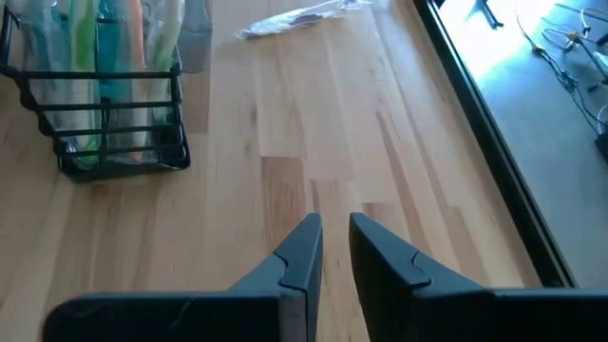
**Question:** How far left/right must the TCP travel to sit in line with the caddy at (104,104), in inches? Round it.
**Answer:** Just about 5 inches left.

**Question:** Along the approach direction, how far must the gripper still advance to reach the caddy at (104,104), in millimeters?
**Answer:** 79 millimeters more.

